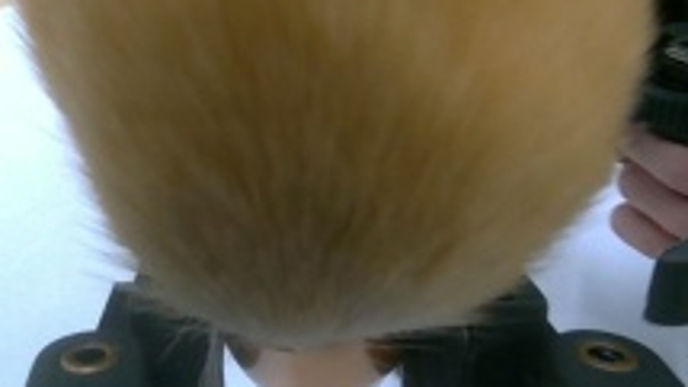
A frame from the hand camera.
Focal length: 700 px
Of the two, the surface at column 676, row 71 and the surface at column 8, row 231, the one nearest the camera is the surface at column 676, row 71.
Between the surface at column 164, row 180 and the surface at column 196, row 369, the one that lies farther from the camera is the surface at column 196, row 369.
The segment joining the surface at column 590, row 235 and the surface at column 164, row 180 has a length of four hundred twenty-one millimetres.
The surface at column 289, row 324 and the surface at column 8, row 231 are two hundred seventy-two millimetres apart.
Measured from the camera, the surface at column 580, row 263 is four hundred fifteen millimetres away.
